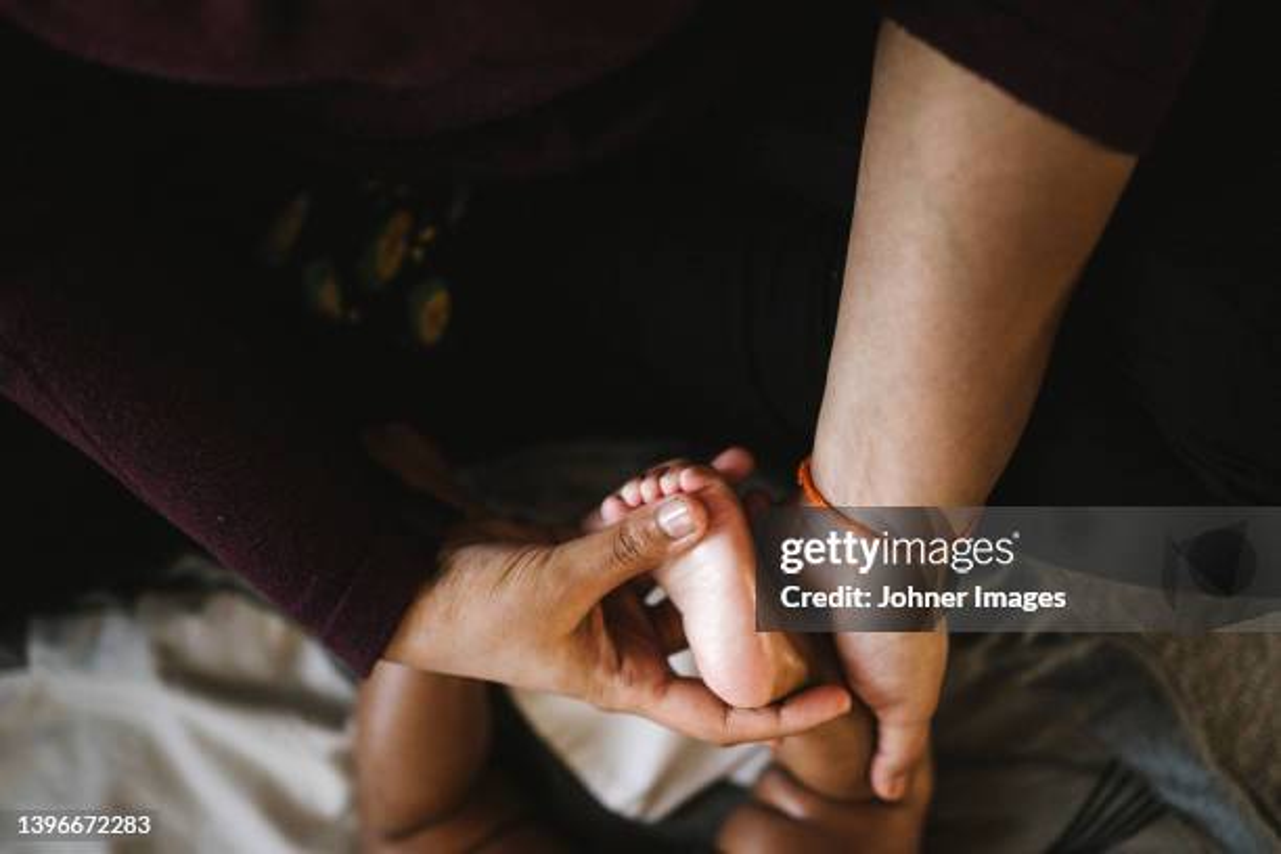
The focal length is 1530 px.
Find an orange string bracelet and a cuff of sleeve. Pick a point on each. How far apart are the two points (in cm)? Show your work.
Orange string bracelet: pixel (825, 505), depth ≈ 58.5 cm
Cuff of sleeve: pixel (379, 599), depth ≈ 57.5 cm
Gap across the image ≈ 17.2 cm
Depth gap = 58.5 − 57.5 = 1.0 cm
Straight-line distance = √(gap across the image² + depth gap²) = √(17.2² + 1.0²) = 17.2 cm
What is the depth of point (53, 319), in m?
0.540
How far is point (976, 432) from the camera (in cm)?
54.1
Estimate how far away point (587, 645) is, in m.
0.591
